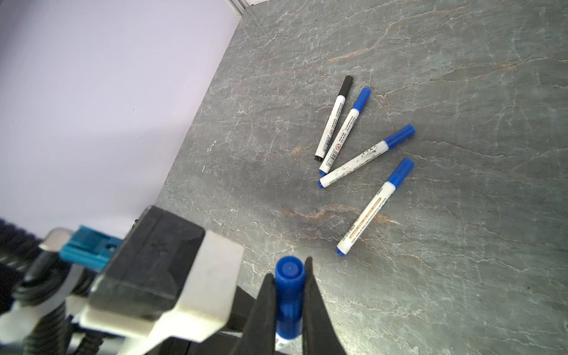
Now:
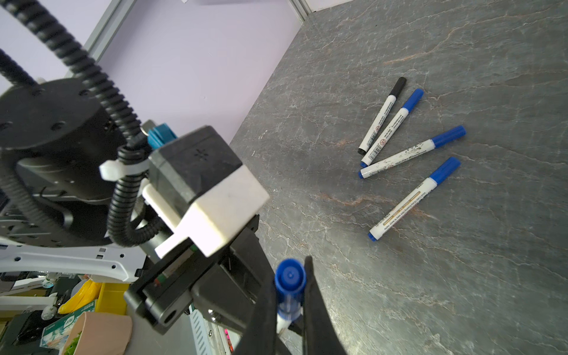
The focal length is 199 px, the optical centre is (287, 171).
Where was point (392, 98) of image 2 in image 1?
[342, 98]
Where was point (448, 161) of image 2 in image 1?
[403, 162]
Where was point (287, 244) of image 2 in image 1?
[253, 271]
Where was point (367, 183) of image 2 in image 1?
[328, 193]
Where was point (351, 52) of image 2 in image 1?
[294, 49]
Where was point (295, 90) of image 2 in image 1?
[241, 94]
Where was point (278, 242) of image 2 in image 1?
[243, 269]
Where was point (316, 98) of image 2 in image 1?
[264, 101]
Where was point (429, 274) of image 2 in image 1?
[400, 283]
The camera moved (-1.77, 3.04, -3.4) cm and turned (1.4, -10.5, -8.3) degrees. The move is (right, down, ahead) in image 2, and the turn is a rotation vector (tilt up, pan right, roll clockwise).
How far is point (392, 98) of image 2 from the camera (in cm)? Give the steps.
In image 1: (342, 98)
Lens distortion: small
Without the rotation = (342, 98) rotated by (-1.4, 10.5, 8.3) degrees = (394, 110)
Shift in y = 110 - 98 = 12 px
Pixels from centre = 110 - 171 = -61 px
Depth = (focal length × move down - pixels from centre × move ahead) / shift = (199 × 3.04 - (-61) × (-3.4)) / 12 = (604.96 - 207.4) / 12 = 397.56 / 12 = 33.1 cm
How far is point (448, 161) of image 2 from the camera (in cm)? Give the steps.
In image 1: (403, 162)
Lens distortion: small
Without the rotation = (403, 162) rotated by (-1.4, 10.5, 8.3) degrees = (458, 188)
Shift in y = 188 - 161 = 27 px
Pixels from centre = 188 - 171 = 17 px
Depth = (focal length × move down - pixels from centre × move ahead) / shift = (199 × 3.04 - 17 × (-3.4)) / 27 = (604.96 - (-57.8)) / 27 = 662.76 / 27 = 24.5 cm
